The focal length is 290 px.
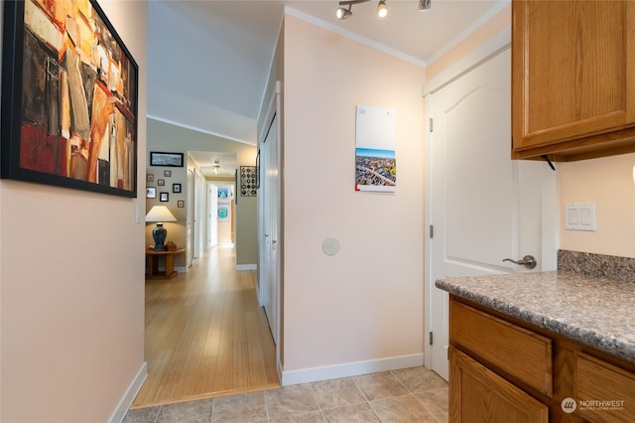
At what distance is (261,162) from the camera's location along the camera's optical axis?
3.63 meters

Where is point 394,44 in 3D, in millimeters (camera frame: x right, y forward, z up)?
(560, 2100, 1218)

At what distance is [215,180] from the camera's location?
9516 mm

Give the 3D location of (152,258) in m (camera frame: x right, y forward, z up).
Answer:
(-2.92, 5.09, -0.83)

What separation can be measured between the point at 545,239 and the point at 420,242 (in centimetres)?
90

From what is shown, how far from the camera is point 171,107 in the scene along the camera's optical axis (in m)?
4.60

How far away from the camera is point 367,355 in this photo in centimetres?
208

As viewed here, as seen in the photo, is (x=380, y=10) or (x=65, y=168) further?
(x=380, y=10)

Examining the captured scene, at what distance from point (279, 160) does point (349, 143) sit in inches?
20.3

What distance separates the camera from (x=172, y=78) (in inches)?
135

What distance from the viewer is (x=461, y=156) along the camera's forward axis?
6.09 feet

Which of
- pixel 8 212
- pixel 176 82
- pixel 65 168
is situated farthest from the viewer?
pixel 176 82

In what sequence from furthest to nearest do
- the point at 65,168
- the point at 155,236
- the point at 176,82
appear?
the point at 155,236, the point at 176,82, the point at 65,168

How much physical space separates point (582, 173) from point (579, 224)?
0.22m

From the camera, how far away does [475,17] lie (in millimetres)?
1743

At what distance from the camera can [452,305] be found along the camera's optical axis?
3.55 feet

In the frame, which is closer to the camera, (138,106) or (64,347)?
(64,347)

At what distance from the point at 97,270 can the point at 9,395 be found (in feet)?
1.99

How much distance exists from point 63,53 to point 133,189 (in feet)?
2.86

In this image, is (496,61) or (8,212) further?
(496,61)

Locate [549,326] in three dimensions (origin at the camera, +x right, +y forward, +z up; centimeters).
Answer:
(58, 72, -29)

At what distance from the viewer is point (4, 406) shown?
0.82 metres

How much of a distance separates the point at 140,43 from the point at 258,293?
300 centimetres
